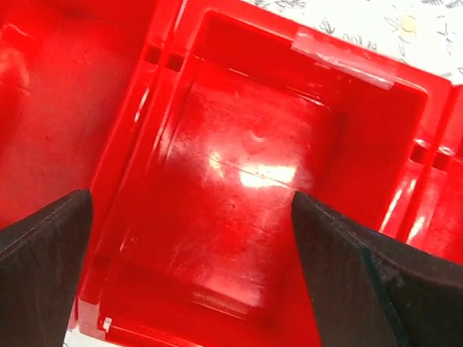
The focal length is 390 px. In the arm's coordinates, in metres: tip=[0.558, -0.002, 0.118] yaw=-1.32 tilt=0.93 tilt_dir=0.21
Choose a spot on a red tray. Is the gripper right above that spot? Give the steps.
Red tray: at (43, 81)
Spot straight below the gripper: (186, 191)
Gap right in the picture ≈ -0.089 m
Gap up in the picture ≈ 0.067 m
Picture right, in the arm's axes = (cos(yaw), sin(yaw)) = (cos(-1.32), sin(-1.32)) = (0.248, -0.969)
Picture up, in the arm's axes = (-sin(yaw), cos(yaw)) = (0.969, 0.248)
Move = gap right · picture right + gap up · picture up = -0.089 · (0.248, -0.969) + 0.067 · (0.969, 0.248) = (0.043, 0.103) m
Goal = tip + move = (0.558, -0.002) + (0.043, 0.103) = (0.601, 0.101) m
Length of the move = √(0.043² + 0.103²) = 0.112 m
Lined up (within 0.02 m)? 0.112 ≥ 0.02, so no
